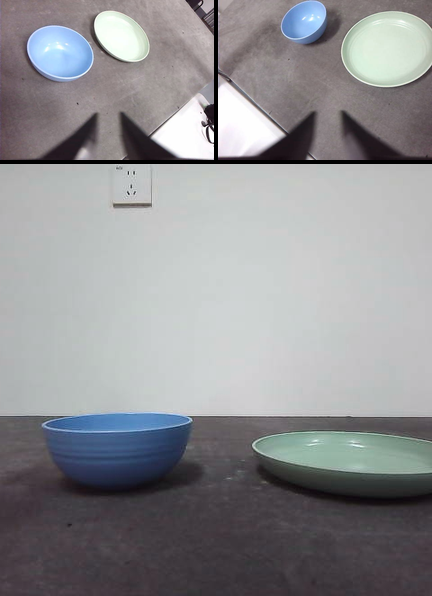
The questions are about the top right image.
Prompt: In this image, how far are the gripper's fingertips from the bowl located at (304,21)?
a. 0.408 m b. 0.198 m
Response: a

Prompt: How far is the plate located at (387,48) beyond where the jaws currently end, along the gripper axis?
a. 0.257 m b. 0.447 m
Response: a

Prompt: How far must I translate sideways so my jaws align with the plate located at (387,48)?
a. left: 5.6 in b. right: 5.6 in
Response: b

